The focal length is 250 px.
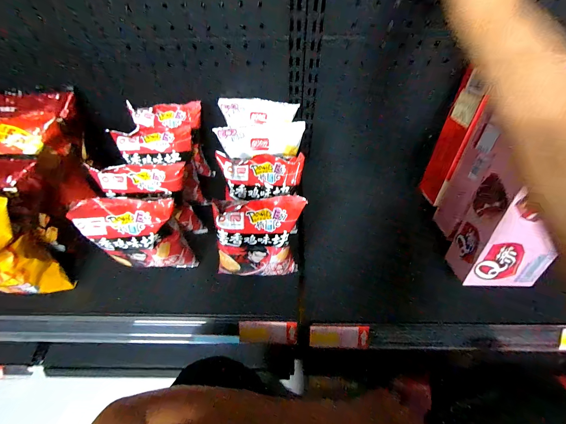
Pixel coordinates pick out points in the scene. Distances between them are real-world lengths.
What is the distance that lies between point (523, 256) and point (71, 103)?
773mm

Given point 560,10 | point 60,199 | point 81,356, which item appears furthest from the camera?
point 81,356

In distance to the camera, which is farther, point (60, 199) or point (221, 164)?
point (60, 199)

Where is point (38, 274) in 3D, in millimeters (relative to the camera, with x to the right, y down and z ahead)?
(-387, 99, 393)

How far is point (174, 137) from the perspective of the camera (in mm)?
416

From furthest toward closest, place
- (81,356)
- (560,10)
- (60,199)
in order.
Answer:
(81,356)
(60,199)
(560,10)

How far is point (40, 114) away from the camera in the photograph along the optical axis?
15.53 inches

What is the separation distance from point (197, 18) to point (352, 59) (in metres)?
0.231

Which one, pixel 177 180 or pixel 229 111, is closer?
pixel 177 180

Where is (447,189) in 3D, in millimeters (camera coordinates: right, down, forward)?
(288, -40, 435)

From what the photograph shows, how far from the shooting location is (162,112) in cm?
44.6

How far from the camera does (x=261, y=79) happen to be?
0.416 meters

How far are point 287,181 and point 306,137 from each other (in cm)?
15.8

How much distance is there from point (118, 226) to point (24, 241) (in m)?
0.174

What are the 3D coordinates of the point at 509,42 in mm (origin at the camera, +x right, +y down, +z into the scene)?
(174, -131, 191)

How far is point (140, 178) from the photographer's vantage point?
37.6 cm

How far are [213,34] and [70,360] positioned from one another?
855 millimetres

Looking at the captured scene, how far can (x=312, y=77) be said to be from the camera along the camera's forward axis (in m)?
0.410

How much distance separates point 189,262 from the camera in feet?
1.408

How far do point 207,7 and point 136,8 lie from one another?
9.4 centimetres

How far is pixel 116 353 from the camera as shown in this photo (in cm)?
71.2

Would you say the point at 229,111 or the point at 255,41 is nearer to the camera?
the point at 255,41

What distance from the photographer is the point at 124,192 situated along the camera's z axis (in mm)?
378
